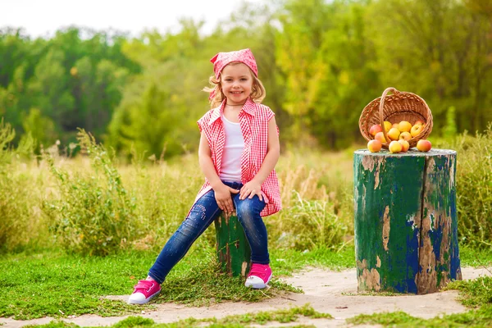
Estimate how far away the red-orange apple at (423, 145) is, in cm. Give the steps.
Edge pixels: (416, 145), (431, 145)
Real size ≈ 11.9 cm
Size in the image = 431 - 416 = 15 px
Focal length ≈ 610 px
Depth = focal length · real size / size in the image = 610 · 11.9 / 15 = 483.9 cm
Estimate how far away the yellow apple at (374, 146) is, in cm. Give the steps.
Edge pixels: (367, 145), (382, 145)
Real size ≈ 11.6 cm
Size in the image = 382 - 367 = 15 px
Depth = focal length · real size / size in the image = 610 · 11.6 / 15 = 471.7 cm
